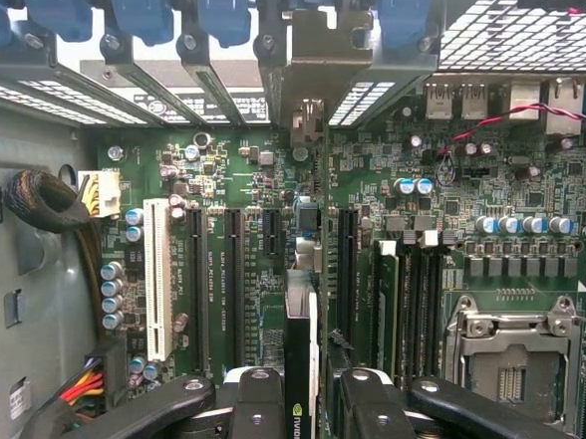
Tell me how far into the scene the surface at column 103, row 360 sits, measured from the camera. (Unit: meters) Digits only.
0.196

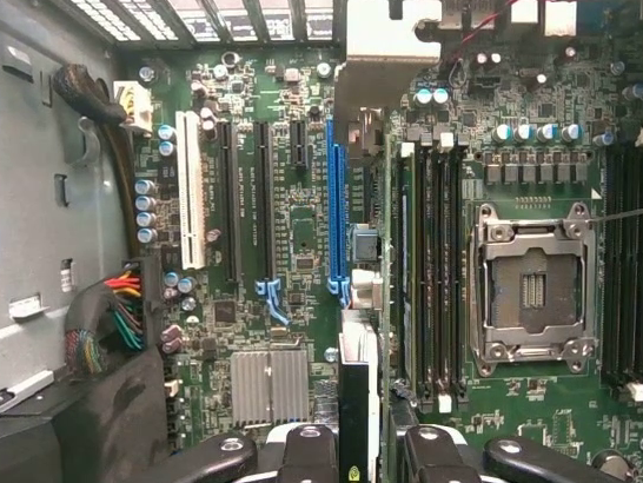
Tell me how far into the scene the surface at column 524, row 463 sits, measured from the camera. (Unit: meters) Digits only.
0.092

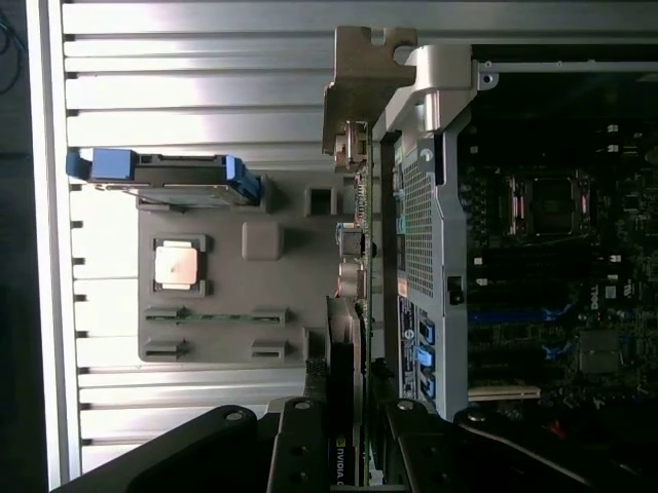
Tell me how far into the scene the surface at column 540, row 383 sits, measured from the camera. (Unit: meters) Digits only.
0.435

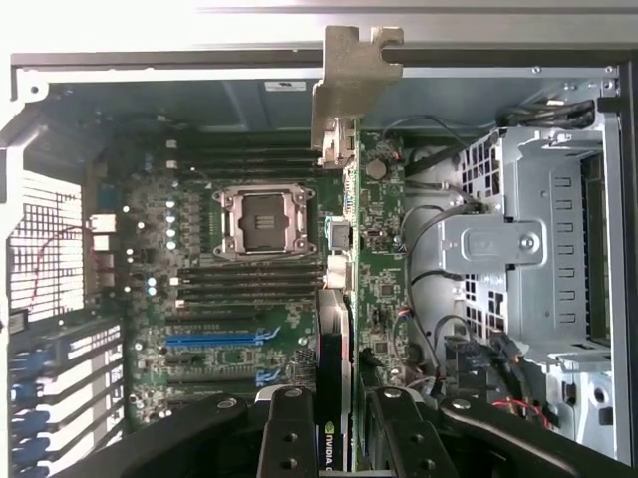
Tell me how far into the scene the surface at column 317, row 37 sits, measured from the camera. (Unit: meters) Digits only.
0.417

